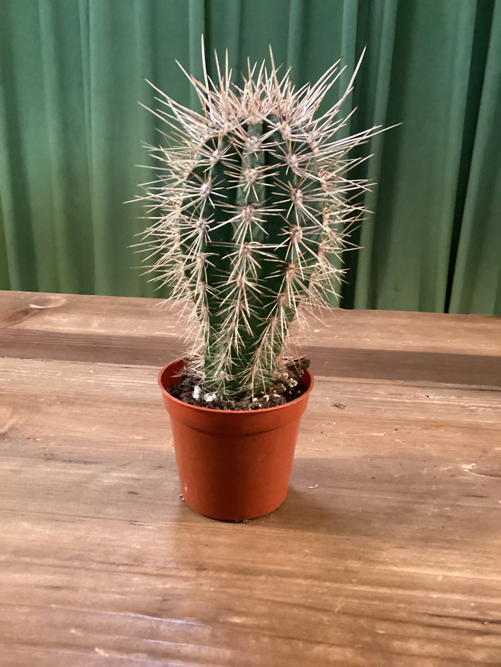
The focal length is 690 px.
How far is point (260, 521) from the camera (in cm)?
38.3
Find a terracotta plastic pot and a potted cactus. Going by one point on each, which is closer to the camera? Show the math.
Terracotta plastic pot: pixel (233, 453), depth: about 37.4 cm
Potted cactus: pixel (245, 275), depth: about 33.9 cm
Compare the depths: 33.9 < 37.4
Closer to the camera: potted cactus
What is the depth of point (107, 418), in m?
0.478
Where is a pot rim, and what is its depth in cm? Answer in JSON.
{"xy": [229, 412], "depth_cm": 35.7}
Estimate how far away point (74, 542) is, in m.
0.359
